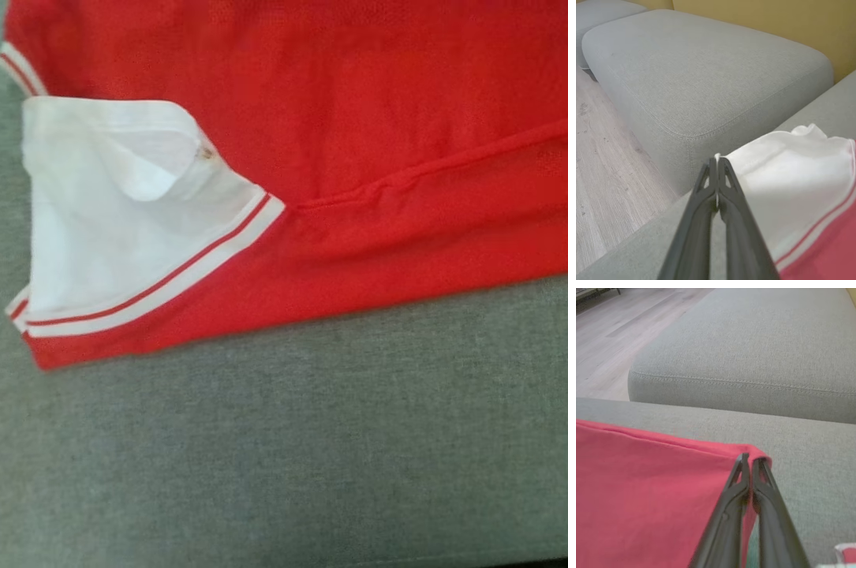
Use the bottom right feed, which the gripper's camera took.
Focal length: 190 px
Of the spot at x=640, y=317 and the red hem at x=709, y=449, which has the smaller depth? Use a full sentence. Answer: Between the spot at x=640, y=317 and the red hem at x=709, y=449, the lens is nearest to the red hem at x=709, y=449.
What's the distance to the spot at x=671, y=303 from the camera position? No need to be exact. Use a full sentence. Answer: By my estimate, the spot at x=671, y=303 is 80 inches from the camera.
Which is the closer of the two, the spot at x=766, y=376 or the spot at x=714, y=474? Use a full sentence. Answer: Of the two, the spot at x=766, y=376 and the spot at x=714, y=474, the one nearest the camera is the spot at x=714, y=474.
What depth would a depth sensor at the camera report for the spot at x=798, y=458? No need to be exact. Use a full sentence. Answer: The spot at x=798, y=458 appears at a camera distance of 7 inches.
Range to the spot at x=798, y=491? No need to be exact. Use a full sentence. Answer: From the lens, the spot at x=798, y=491 is about 6 inches away.
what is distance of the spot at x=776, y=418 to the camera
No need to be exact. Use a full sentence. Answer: Along the camera's viewing axis, the spot at x=776, y=418 is 10 inches out.
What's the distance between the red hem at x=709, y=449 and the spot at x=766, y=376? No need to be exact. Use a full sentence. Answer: The segment joining the red hem at x=709, y=449 and the spot at x=766, y=376 has a length of 9 inches.
